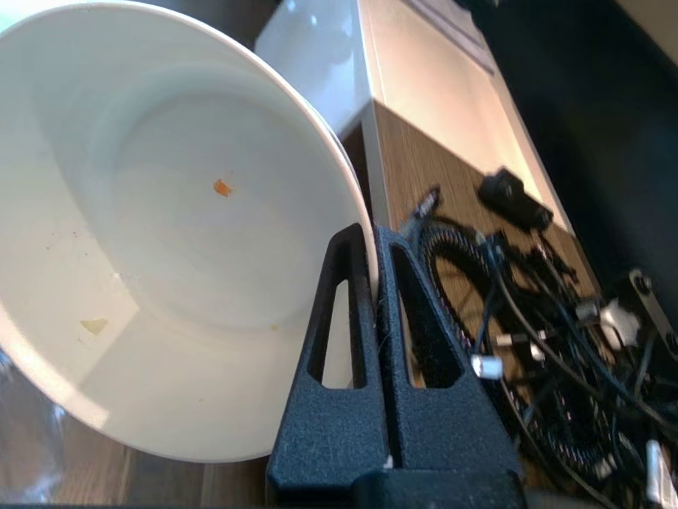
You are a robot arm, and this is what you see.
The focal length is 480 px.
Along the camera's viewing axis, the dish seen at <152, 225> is 7 inches out.
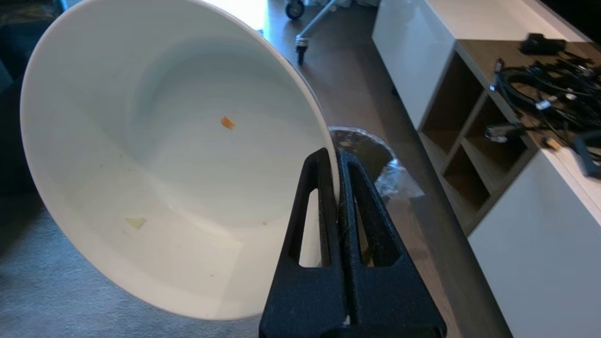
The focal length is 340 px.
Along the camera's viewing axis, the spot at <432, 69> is 38 inches out.
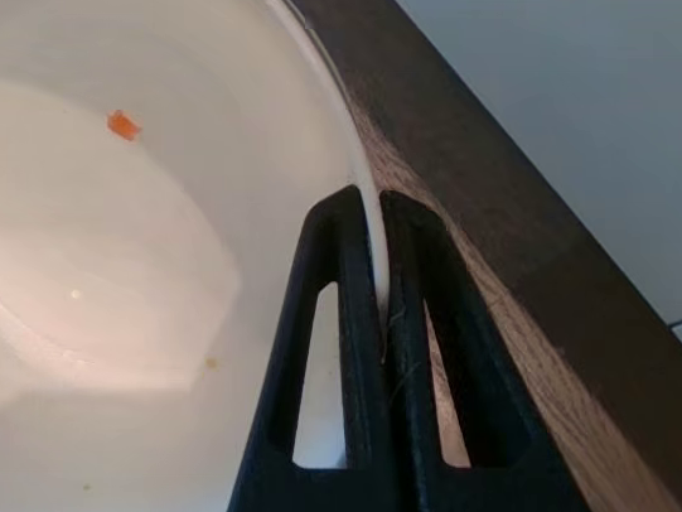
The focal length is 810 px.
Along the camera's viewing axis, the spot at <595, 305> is 29 inches out.
